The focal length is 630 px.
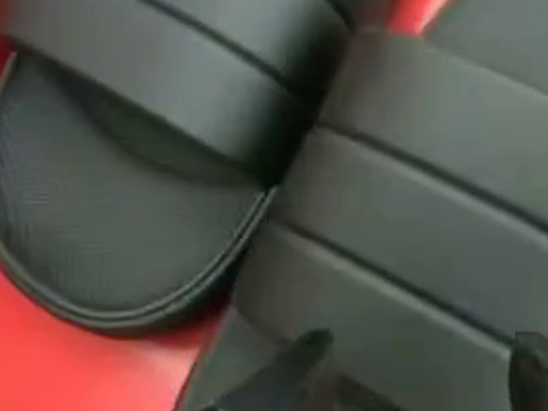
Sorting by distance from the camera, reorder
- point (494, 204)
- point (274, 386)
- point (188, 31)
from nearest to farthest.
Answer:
1. point (274, 386)
2. point (494, 204)
3. point (188, 31)

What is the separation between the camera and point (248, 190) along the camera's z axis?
17.5cm

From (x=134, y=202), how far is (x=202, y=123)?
0.113 ft

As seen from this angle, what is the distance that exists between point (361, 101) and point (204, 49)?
0.047m

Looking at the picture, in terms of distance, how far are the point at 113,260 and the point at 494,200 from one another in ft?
0.352

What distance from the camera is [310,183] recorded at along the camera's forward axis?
14.4cm

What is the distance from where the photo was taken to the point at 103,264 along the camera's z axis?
0.182 metres

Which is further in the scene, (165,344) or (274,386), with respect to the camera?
(165,344)

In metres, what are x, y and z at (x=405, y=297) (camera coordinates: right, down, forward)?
(0.028, 0.020, 0.131)

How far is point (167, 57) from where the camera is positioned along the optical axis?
6.56 inches

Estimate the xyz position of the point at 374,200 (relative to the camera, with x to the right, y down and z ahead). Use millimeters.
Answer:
(22, -1, 134)

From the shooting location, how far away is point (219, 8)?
0.164m

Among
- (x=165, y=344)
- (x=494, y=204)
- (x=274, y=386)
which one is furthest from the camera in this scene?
(x=165, y=344)

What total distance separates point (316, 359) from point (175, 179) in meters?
0.103

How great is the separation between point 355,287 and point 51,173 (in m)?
0.103

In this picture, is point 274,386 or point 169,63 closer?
point 274,386

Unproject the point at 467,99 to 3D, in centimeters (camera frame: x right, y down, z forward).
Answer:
(4.0, -2.2, 12.7)

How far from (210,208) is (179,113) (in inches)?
1.08

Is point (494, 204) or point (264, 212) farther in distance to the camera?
point (264, 212)

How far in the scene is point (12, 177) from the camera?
19.7cm

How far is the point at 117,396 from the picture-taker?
197 mm

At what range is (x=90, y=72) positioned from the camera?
0.567 ft

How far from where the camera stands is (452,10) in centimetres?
17.1
